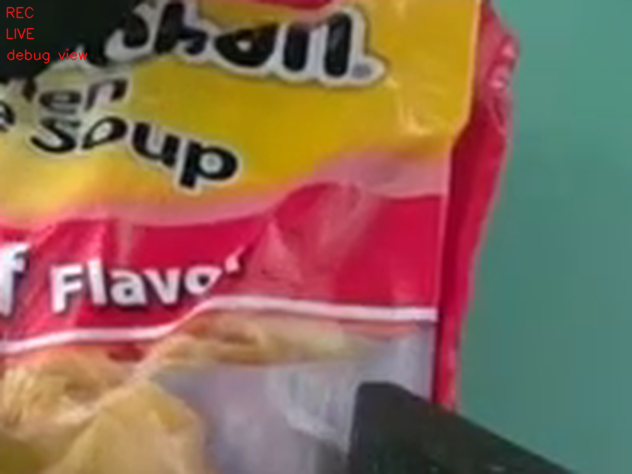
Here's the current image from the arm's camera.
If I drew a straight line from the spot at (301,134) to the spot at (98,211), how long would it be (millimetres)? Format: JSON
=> {"result_mm": 24}
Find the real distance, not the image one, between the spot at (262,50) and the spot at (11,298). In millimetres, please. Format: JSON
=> {"result_mm": 41}
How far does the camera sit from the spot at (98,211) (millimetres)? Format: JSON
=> {"result_mm": 109}
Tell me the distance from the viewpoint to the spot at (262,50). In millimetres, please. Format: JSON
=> {"result_mm": 122}
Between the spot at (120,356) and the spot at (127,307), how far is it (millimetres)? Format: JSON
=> {"result_mm": 5}
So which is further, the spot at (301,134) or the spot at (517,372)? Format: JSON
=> {"result": "spot at (517,372)"}
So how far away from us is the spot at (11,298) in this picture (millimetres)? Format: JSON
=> {"result_mm": 104}
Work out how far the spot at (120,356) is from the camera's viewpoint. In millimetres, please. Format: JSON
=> {"result_mm": 103}
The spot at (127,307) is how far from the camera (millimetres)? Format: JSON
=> {"result_mm": 105}
